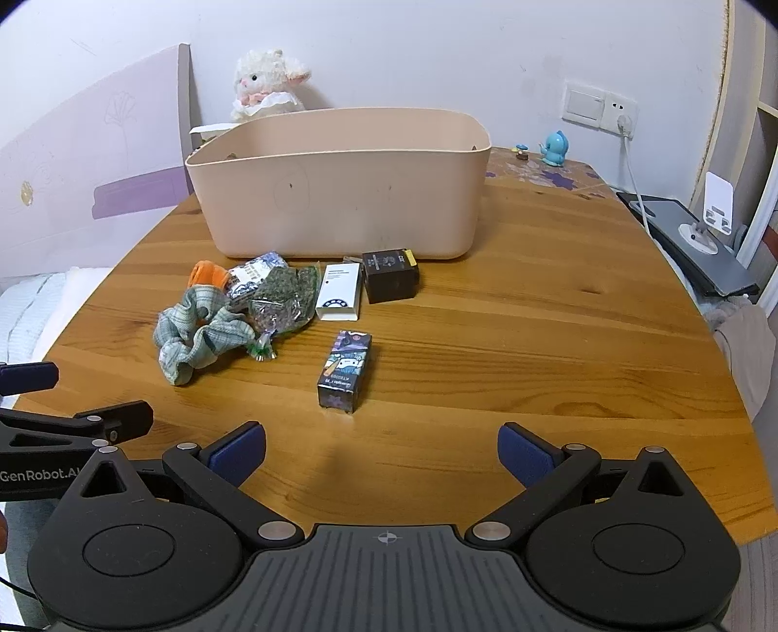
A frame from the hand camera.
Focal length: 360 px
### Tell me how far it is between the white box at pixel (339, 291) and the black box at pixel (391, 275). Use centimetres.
4.5

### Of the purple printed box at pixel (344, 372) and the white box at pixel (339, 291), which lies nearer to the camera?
purple printed box

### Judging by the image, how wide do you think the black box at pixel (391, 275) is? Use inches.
1.8

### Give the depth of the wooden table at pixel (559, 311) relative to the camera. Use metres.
0.305

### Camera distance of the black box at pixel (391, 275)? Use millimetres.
294

